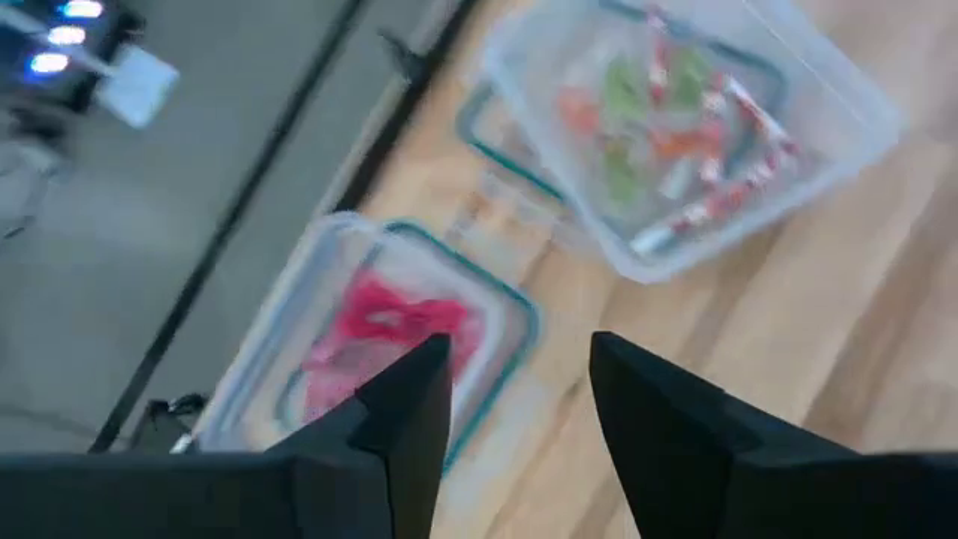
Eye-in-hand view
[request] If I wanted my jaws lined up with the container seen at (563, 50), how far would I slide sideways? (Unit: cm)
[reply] Right 6.3 centimeters.
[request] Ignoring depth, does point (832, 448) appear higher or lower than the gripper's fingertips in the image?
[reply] Lower.
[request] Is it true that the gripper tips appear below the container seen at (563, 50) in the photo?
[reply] Yes.
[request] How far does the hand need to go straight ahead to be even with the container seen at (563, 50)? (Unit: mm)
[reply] 392 millimeters.
